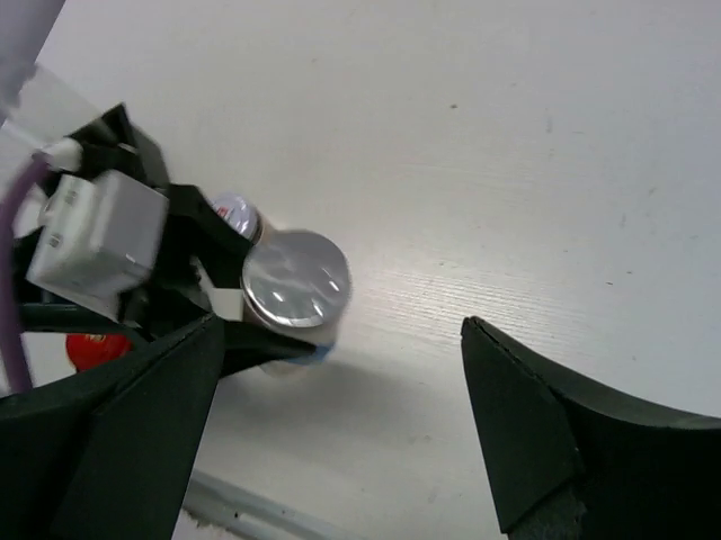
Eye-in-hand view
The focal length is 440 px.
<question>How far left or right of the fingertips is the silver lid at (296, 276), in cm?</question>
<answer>That's 2.8 cm to the left.</answer>
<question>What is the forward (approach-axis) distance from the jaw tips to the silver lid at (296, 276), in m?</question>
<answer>0.068 m ahead.</answer>
